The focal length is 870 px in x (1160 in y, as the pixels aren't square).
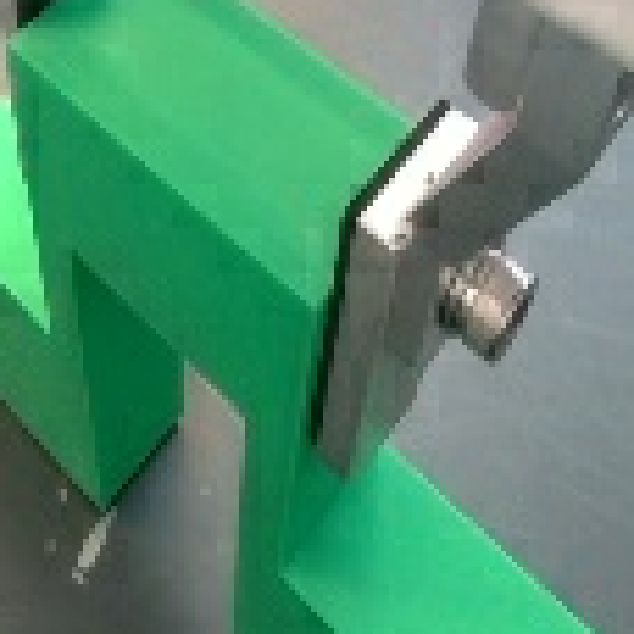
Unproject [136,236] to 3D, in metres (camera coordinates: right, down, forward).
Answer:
(-0.029, -0.010, 0.140)

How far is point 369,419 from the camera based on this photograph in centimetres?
13.1

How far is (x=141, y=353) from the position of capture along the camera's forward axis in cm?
19.8

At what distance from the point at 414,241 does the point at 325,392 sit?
29 mm

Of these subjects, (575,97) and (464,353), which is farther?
(464,353)

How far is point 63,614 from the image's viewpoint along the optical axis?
0.195m

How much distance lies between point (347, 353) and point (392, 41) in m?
0.194

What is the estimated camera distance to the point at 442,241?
0.111 m

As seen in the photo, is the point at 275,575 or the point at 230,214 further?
the point at 275,575

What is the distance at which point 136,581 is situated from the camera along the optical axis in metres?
0.202

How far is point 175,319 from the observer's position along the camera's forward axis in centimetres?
14.4

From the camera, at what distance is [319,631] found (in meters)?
0.161

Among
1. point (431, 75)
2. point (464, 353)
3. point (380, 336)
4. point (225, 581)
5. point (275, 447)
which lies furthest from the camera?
point (431, 75)

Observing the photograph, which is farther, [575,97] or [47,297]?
[47,297]

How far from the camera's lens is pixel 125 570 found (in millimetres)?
203

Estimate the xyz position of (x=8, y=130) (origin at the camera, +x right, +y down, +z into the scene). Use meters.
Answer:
(-0.076, -0.035, 0.209)

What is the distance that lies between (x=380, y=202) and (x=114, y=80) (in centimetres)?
5.0

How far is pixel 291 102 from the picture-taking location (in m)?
0.137

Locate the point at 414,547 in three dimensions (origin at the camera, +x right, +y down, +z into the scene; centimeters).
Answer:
(1.8, 3.3, 16.6)

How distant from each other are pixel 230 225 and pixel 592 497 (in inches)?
5.58

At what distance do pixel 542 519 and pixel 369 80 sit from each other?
12.2 cm

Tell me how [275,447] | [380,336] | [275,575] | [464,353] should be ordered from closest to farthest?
[380,336] < [275,447] < [275,575] < [464,353]

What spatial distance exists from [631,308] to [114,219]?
170mm
